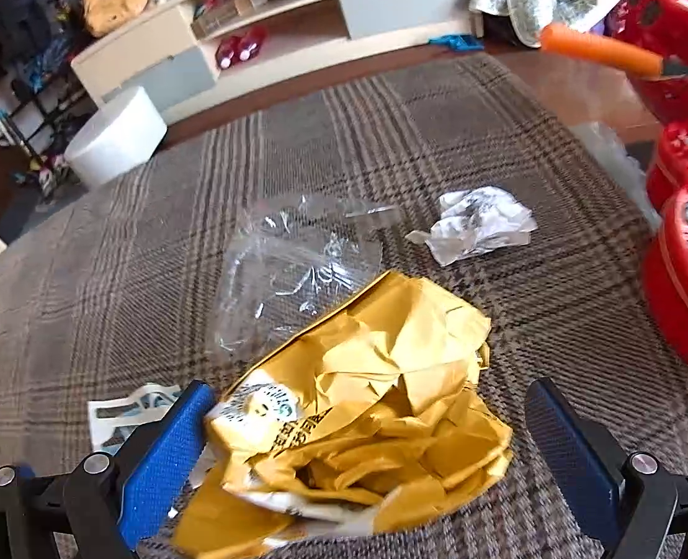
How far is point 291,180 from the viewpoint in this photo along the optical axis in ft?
0.88

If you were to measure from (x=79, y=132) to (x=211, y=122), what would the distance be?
0.51 metres

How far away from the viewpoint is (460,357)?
4.20 inches

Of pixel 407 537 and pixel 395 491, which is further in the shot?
pixel 407 537

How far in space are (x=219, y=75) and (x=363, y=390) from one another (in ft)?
4.79

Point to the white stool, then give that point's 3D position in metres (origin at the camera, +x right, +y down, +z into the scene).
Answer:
(117, 141), at (-0.707, -0.422, 0.978)

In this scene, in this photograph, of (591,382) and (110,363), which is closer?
(591,382)

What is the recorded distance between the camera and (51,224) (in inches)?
14.71

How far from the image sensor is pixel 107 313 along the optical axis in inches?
9.87

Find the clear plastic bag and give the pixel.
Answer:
(294,268)

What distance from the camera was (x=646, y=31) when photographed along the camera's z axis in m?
0.17

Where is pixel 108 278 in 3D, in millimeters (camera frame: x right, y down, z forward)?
(-194, 0, 272)

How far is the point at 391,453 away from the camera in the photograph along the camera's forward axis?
0.324 ft

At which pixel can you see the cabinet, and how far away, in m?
(275,8), 1.060 m

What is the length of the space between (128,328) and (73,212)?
240 millimetres

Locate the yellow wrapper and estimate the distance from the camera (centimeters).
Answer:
[368,430], 10.1 centimeters

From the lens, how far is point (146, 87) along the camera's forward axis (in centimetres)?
115.9

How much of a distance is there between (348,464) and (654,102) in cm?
29.5

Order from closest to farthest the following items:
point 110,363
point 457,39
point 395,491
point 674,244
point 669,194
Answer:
point 395,491 → point 674,244 → point 669,194 → point 110,363 → point 457,39

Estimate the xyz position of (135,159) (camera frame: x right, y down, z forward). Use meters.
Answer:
(-0.681, -0.386, 1.064)

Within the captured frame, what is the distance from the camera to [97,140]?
926 mm
